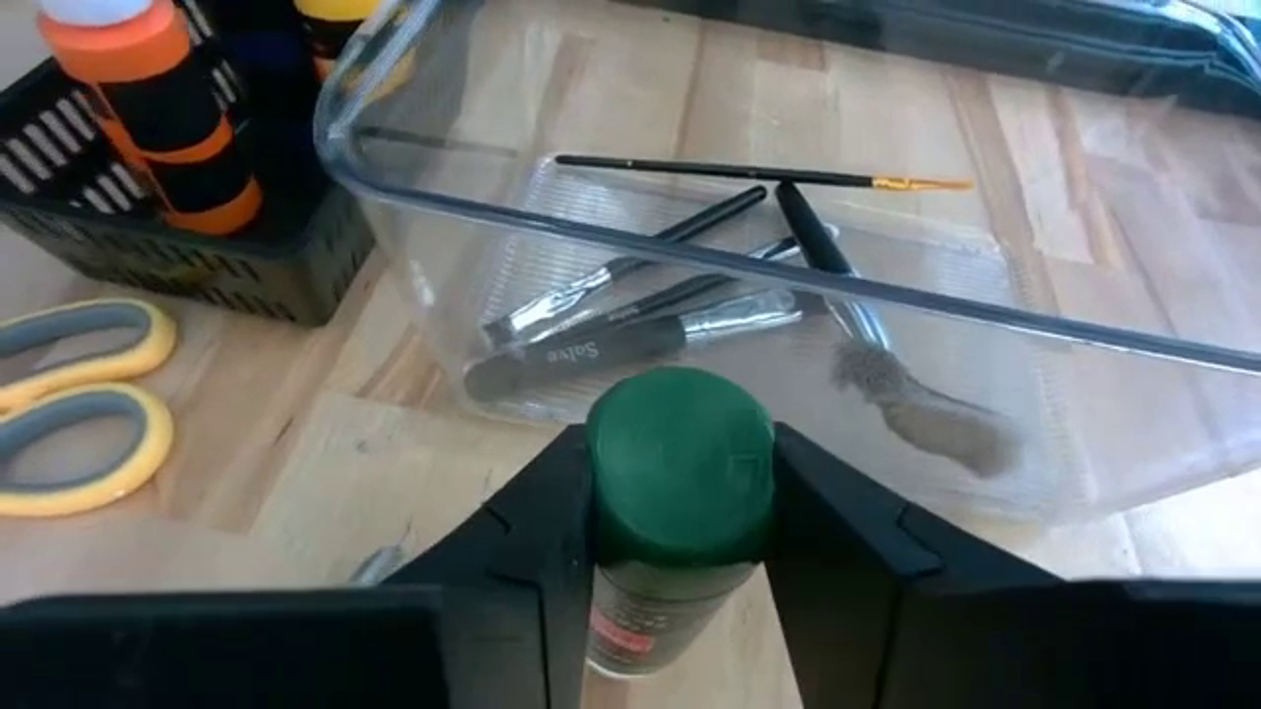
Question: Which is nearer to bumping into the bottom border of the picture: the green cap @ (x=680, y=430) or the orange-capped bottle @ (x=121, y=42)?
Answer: The green cap

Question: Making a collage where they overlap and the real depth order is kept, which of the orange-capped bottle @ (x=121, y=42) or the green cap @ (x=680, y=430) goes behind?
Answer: The orange-capped bottle

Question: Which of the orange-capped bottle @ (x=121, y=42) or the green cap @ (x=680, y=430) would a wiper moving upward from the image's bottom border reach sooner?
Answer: The green cap

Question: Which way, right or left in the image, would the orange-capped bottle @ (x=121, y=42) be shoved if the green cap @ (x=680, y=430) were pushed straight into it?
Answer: Left

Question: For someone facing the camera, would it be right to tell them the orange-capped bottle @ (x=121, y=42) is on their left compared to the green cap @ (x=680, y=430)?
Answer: No

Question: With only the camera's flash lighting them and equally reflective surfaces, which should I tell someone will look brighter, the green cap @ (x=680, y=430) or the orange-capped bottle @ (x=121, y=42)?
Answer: The green cap

